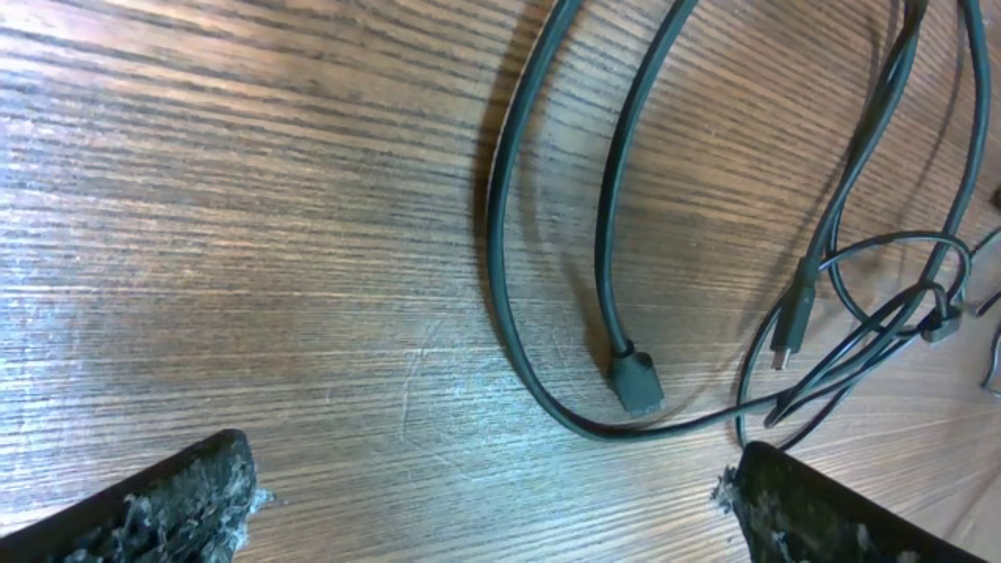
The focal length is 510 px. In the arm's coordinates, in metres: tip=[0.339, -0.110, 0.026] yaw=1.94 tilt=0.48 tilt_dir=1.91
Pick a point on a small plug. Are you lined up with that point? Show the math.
Small plug: at (801, 294)
Where the gripper would land: (422, 349)
Gap right in the image: about 0.138 m
Gap up in the image: about -0.012 m (as if seen from straight overhead; perspective puts the point's pixel above the landing spot)
Image right, in the arm's axes = (cos(yaw), sin(yaw)) = (cos(1.94), sin(1.94)) = (-0.361, 0.933)
Image up, in the arm's axes = (-sin(yaw), cos(yaw)) = (-0.933, -0.361)
Move = gap right * image right + gap up * image up = 0.138 * (-0.361, 0.933) + (-0.012) * (-0.933, -0.361) = (-0.039, 0.133) m
Target = tip + move = (0.339, -0.110) + (-0.039, 0.133) = (0.300, 0.023) m
Distance to move = sqrt((-0.039)^2 + 0.133^2) = 0.139 m
Lined up (within 0.02 m)? 0.139 >= 0.02, so no
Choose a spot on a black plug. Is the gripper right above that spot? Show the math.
Black plug: at (634, 377)
Where the gripper would land: (422, 349)
Gap right in the image: about 0.064 m
Gap up in the image: about -0.024 m
Image right, in the arm's axes = (cos(yaw), sin(yaw)) = (cos(1.94), sin(1.94)) = (-0.361, 0.933)
Image up, in the arm's axes = (-sin(yaw), cos(yaw)) = (-0.933, -0.361)
Move = gap right * image right + gap up * image up = 0.064 * (-0.361, 0.933) + (-0.024) * (-0.933, -0.361) = (-0.001, 0.068) m
Target = tip + move = (0.339, -0.110) + (-0.001, 0.068) = (0.338, -0.042) m
Distance to move = sqrt((-0.001)^2 + 0.068^2) = 0.068 m
Lined up (within 0.02 m)? 0.068 >= 0.02, so no
